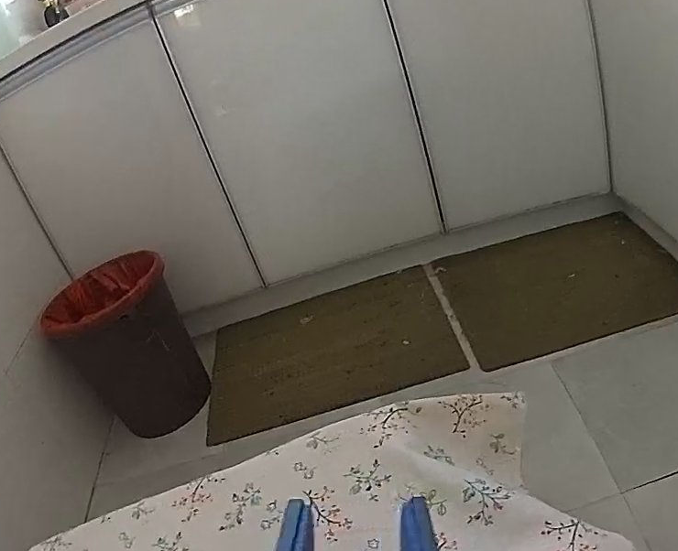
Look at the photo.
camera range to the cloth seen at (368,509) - 44.2 centimeters
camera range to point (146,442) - 102.1 centimeters
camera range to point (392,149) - 107.9 centimeters
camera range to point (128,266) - 106.6 centimeters
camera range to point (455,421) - 54.2 centimeters
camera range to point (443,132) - 107.0 centimeters
